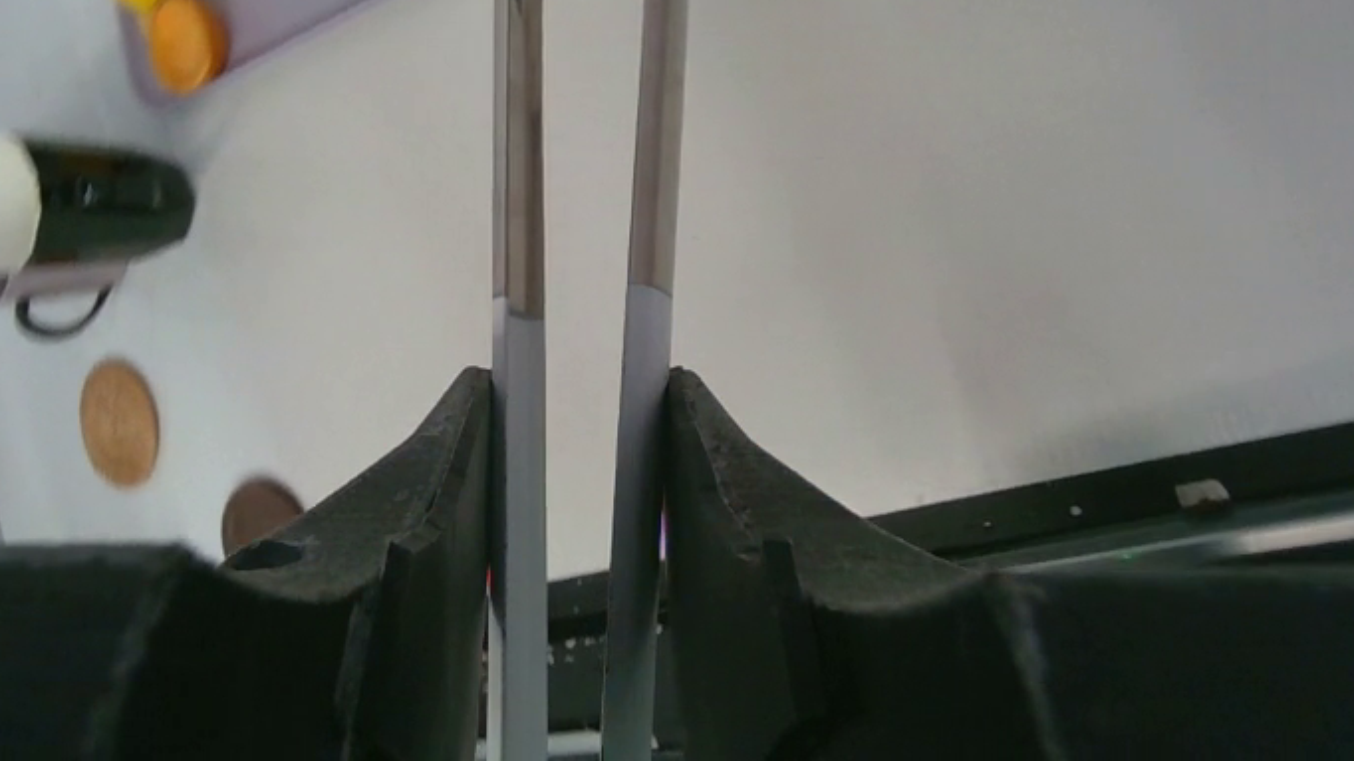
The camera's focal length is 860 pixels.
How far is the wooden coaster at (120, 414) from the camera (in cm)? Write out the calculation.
Actual size ≈ 9.8 cm
Edge pixels: (119, 360), (119, 485)
Size in pixels = 485 - 360 = 125 px
Distance from the camera = focal length · actual size / size in pixels = 860 · 9.8 / 125 = 67.4 cm
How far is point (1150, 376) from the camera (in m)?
0.313
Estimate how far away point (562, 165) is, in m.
0.433
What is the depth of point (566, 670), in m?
0.453
